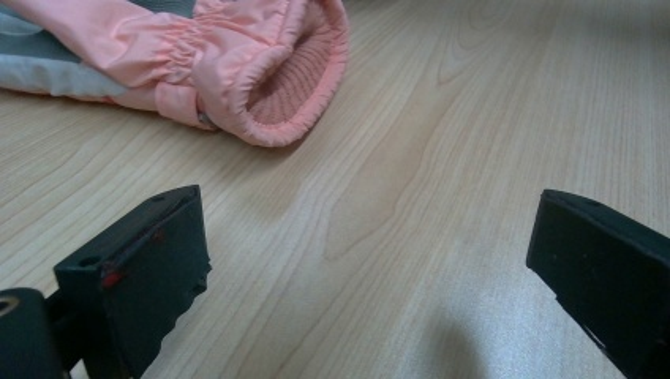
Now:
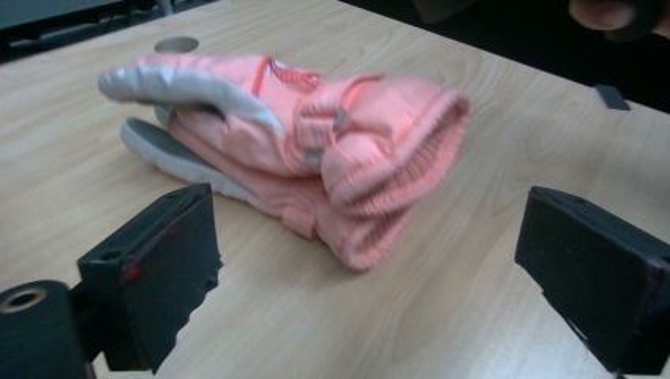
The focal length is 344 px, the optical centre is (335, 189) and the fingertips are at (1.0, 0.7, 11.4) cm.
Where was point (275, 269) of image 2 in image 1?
[167, 171]
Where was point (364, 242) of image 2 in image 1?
[270, 114]
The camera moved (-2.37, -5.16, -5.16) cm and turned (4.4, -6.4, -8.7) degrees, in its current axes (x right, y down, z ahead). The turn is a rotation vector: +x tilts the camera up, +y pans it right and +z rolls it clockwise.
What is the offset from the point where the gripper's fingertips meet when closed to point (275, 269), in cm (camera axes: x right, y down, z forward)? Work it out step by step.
In image 1: (167, 171)
Lens distortion: small
Corrected for the turn = (167, 171) rotated by (-4.4, 6.4, 8.7) degrees = (215, 176)
Shift in y = 176 - 269 = -93 px
Pixels from centre = 176 - 189 = -13 px
Depth = (focal length * move down - pixels from centre * move ahead) / shift = (344 * (-5.16) - (-13) * (-5.16)) / (-93) = (-1775.04 - 67.08) / (-93) = -1842.12 / (-93) = 19.8 cm
Right of the camera = (x - centre x) * depth / focal length = (275 - 335) * 19.8 / 344 = -3.5 cm
Down from the camera = (y - centre y) * depth / focal length = (269 - 189) * 19.8 / 344 = 4.6 cm
From the fingertips = (right, down, depth) - fingertips = (-3.5, 4.6, 19.8) - (1.0, 0.7, 11.4) = (-4.5, 3.9, 8.4) cm
Between the fingers? no
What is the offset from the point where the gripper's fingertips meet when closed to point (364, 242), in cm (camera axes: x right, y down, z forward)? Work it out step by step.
In image 1: (270, 114)
Lens distortion: small
Corrected for the turn = (270, 114) rotated by (-4.4, 6.4, 8.7) degrees = (319, 136)
Shift in y = 136 - 242 = -106 px
Pixels from centre = 136 - 189 = -53 px
Depth = (focal length * move down - pixels from centre * move ahead) / shift = (344 * (-5.16) - (-53) * (-5.16)) / (-106) = (-1775.04 - 273.48) / (-106) = -2048.52 / (-106) = 19.3 cm
Right of the camera = (x - centre x) * depth / focal length = (364 - 335) * 19.3 / 344 = 1.6 cm
Down from the camera = (y - centre y) * depth / focal length = (242 - 189) * 19.3 / 344 = 3.0 cm
From the fingertips = (right, down, depth) - fingertips = (1.6, 3.0, 19.3) - (1.0, 0.7, 11.4) = (0.6, 2.3, 7.9) cm
Between the fingers? no
